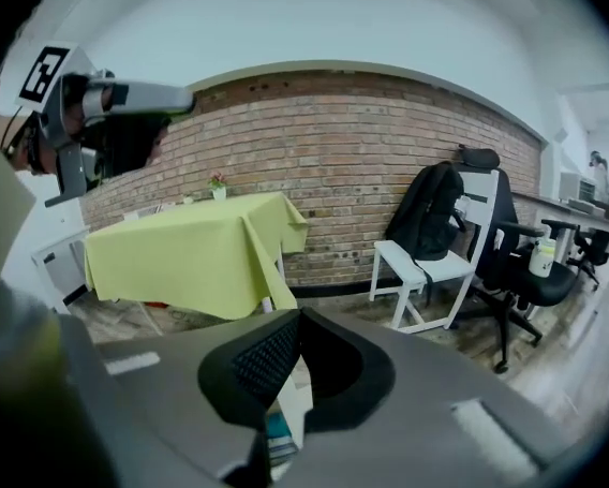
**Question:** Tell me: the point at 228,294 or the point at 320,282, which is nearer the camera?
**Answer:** The point at 228,294

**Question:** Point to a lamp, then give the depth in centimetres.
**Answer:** Not in frame

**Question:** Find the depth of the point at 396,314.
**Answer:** Around 66.7 centimetres

